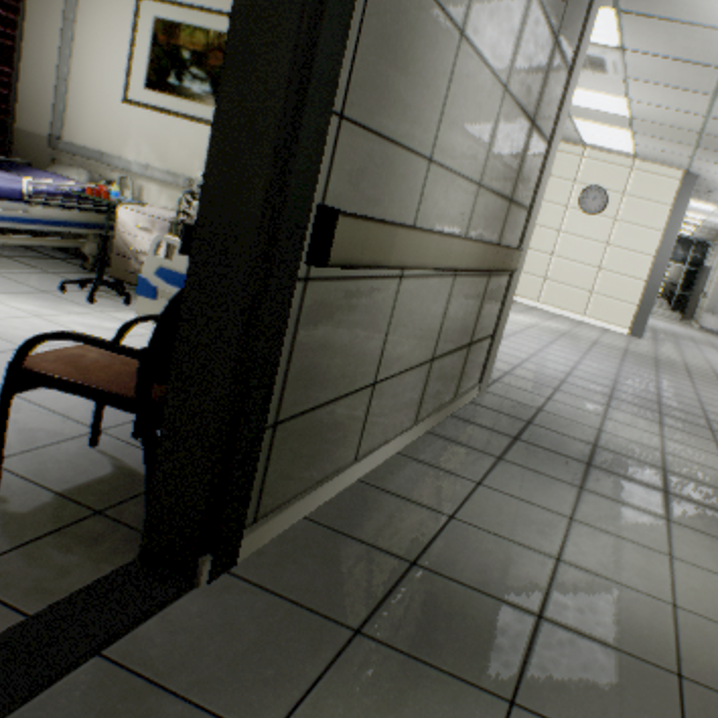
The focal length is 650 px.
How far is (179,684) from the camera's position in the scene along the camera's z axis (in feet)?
5.40

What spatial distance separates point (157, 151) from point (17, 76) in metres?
1.67

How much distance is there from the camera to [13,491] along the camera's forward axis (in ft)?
7.76

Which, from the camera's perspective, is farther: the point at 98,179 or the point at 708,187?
the point at 708,187

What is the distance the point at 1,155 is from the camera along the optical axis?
6.52 metres

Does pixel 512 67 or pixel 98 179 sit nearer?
pixel 512 67

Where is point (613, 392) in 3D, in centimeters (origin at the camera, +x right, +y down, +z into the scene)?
(270, 36, 652)

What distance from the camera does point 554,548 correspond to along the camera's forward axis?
2.77 m

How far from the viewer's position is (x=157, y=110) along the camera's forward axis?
6.02m

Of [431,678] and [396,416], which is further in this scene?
[396,416]

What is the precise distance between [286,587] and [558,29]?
3.55 metres

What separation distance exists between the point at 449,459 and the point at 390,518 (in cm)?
92

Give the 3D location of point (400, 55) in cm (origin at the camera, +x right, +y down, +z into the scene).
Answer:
(15, -99, 216)

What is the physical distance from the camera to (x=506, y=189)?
3936mm

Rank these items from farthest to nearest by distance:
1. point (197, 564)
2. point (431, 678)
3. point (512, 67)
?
point (512, 67) > point (197, 564) > point (431, 678)

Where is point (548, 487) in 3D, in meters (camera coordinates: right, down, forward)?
(1.07, 0.72, 3.47)

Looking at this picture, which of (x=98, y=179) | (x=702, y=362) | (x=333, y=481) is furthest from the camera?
(x=702, y=362)

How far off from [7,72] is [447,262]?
5.16m

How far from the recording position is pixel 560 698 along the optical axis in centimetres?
183

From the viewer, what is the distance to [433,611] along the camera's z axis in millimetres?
2140

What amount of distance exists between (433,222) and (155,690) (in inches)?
83.1

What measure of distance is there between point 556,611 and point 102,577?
153 cm

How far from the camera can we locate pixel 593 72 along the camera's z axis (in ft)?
23.6
